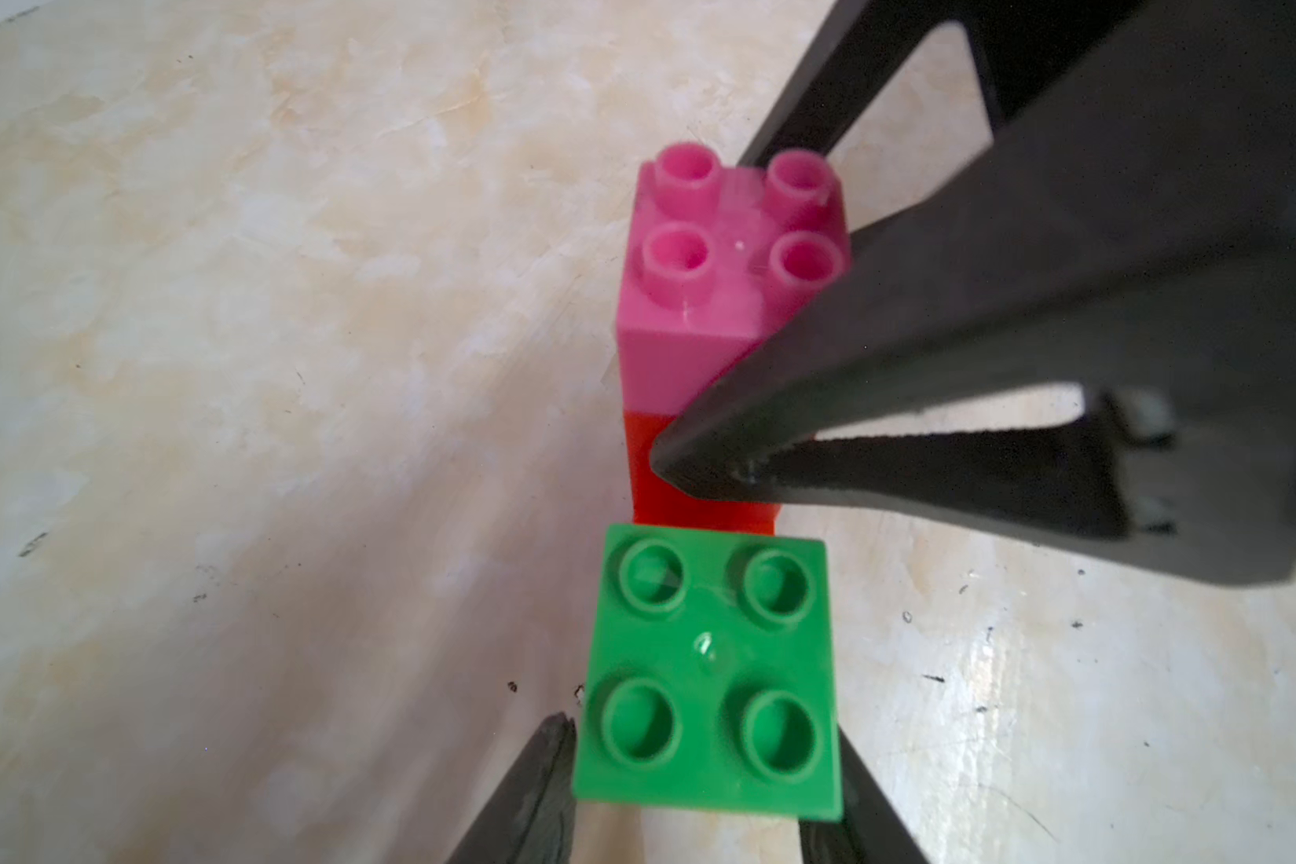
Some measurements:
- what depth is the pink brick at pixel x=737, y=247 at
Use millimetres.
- Approx. 73mm.
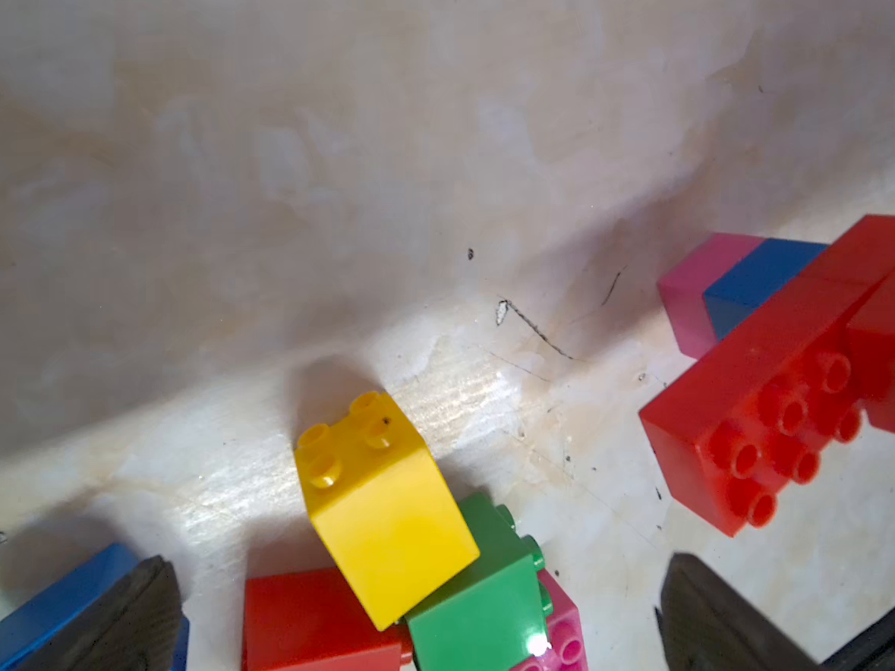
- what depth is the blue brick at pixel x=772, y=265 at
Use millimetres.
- Approx. 160mm.
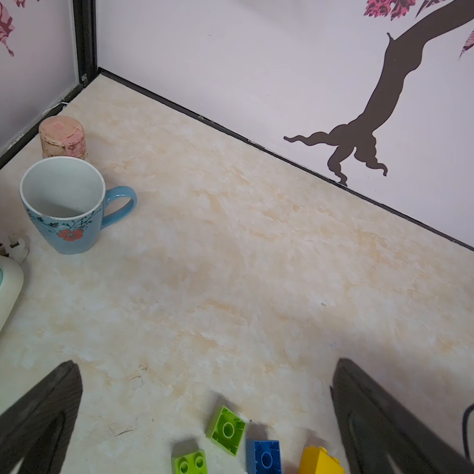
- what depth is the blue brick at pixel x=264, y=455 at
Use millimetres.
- Approx. 287mm.
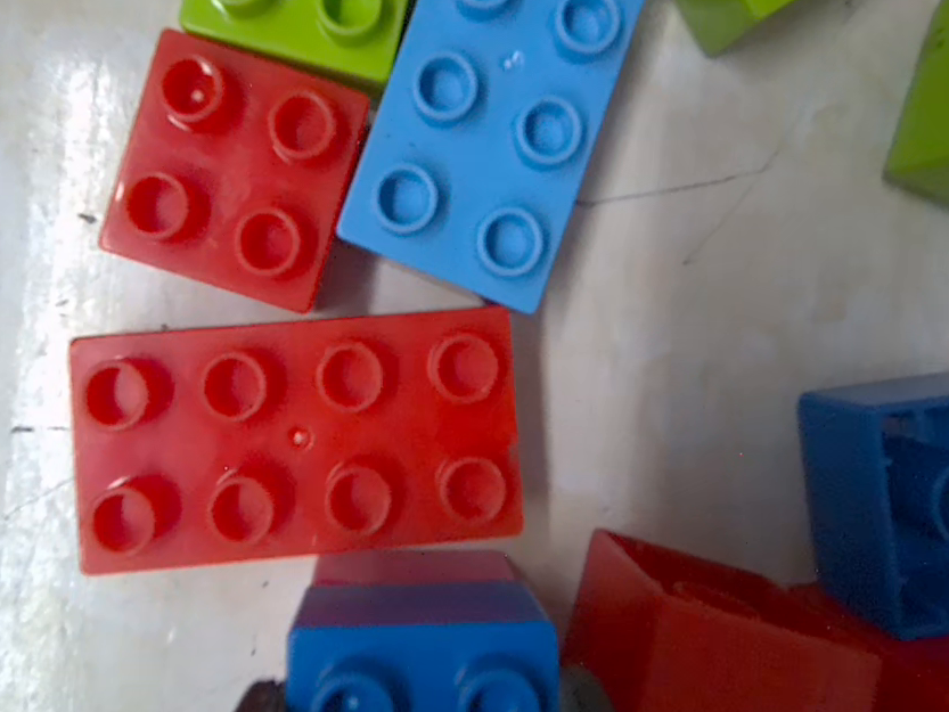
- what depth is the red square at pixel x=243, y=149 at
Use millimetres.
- Approx. 110mm.
